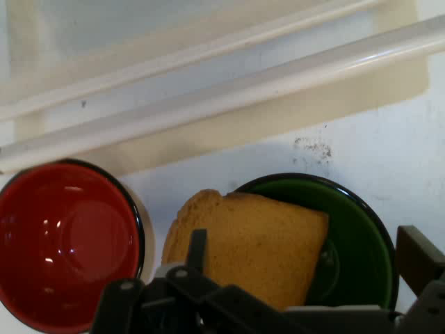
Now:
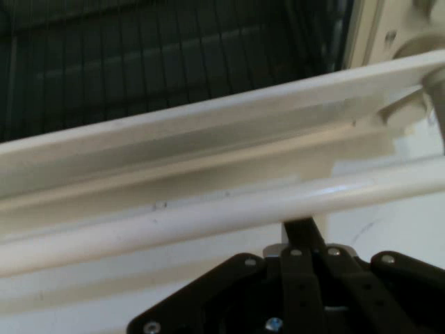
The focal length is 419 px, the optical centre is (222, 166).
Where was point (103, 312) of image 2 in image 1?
[141, 31]
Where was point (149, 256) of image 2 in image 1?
out of view
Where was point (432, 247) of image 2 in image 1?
out of view
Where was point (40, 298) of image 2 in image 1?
[78, 27]
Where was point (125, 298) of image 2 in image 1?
[159, 15]
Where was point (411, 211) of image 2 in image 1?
out of view
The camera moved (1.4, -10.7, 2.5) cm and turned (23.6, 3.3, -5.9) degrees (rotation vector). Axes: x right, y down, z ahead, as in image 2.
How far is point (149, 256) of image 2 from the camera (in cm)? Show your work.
Match in image 1: out of view, so can't triangulate
Estimated depth ≈ 43.3 cm
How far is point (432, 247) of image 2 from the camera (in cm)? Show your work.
Match in image 1: out of view, so can't triangulate
Estimated depth ≈ 39.7 cm
